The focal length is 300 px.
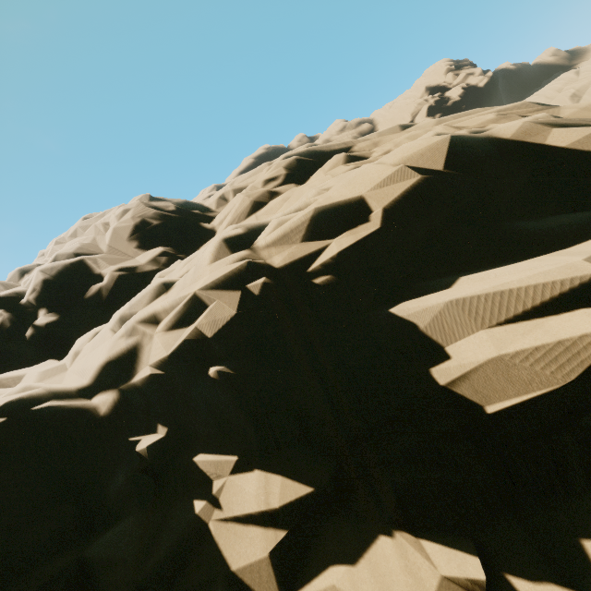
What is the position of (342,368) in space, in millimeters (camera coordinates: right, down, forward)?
(719, 1132, 4555)

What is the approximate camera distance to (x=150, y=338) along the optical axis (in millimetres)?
5543

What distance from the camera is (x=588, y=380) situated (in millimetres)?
3049

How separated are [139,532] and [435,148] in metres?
7.86

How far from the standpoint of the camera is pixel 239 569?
11.8 ft

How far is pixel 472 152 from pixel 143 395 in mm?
7391

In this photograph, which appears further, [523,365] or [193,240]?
[193,240]

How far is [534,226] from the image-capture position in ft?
14.4

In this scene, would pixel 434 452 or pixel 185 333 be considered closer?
pixel 434 452

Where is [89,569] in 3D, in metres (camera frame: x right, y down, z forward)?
(-3.26, 4.32, 4.66)

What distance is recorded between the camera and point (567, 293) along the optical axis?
325 centimetres

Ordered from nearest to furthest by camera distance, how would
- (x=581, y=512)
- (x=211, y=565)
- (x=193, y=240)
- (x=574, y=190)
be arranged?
(x=581, y=512) < (x=211, y=565) < (x=574, y=190) < (x=193, y=240)

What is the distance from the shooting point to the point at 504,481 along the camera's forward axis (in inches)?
133

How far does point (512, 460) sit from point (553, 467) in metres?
0.37

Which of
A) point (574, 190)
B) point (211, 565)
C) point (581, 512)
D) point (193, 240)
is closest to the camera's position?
point (581, 512)

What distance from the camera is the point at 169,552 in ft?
13.2

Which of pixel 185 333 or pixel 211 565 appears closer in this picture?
pixel 211 565

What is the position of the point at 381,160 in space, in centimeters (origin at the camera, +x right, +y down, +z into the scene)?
(177, -278, 607)

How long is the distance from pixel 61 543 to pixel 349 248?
6837mm

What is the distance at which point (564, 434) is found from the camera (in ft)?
10.7

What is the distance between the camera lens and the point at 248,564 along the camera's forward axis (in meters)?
3.59

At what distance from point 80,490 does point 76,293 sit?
24.7ft

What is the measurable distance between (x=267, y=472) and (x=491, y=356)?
3.31 meters
